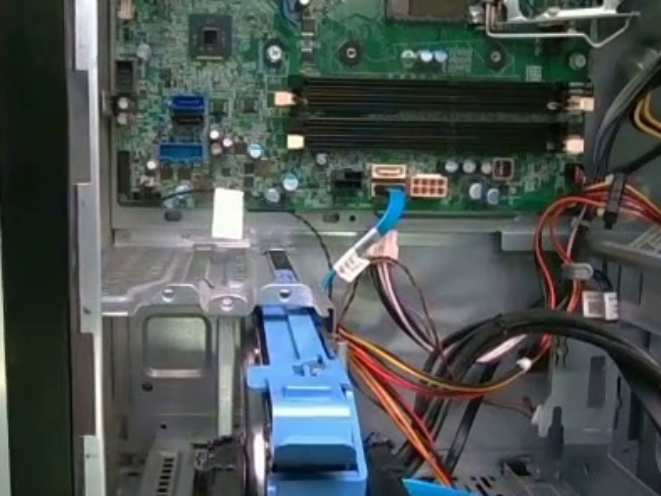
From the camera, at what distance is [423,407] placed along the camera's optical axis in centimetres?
31.8

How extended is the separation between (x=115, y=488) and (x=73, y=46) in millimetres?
224

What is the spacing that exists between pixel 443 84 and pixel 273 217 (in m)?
0.11

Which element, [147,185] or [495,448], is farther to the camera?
[495,448]

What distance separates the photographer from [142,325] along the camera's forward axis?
35.5 centimetres

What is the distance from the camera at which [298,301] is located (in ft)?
0.67

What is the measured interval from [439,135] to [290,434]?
243 millimetres

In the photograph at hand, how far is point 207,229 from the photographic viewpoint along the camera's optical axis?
341 millimetres

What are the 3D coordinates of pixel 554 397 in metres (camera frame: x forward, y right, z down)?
(0.334, 0.107, 0.072)

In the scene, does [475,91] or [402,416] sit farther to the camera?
[475,91]

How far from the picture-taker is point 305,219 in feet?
1.14

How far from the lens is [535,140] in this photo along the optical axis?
351 mm

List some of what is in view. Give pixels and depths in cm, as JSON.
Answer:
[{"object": "metal bay floor", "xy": [169, 352], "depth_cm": 36.0}]

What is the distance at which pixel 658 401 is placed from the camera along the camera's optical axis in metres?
0.28

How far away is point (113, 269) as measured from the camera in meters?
0.26

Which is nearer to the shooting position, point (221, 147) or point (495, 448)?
point (221, 147)

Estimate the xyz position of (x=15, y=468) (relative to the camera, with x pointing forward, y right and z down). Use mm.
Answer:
(186, -91, 64)

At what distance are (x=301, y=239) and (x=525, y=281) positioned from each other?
12.7cm
